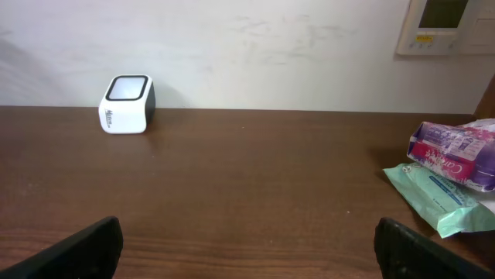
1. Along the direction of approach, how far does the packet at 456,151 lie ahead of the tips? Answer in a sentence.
The along-axis distance from the fingertips to the packet at 456,151 works out to 193 millimetres.
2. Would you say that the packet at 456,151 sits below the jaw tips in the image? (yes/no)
No.
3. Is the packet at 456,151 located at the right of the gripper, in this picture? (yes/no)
Yes
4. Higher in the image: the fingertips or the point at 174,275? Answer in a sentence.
In the image, the fingertips appear higher than the point at 174,275.
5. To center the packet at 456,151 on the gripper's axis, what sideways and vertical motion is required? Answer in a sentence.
To line the gripper up with the packet at 456,151 in its own frame, it should move 251 millimetres right and 66 millimetres down.
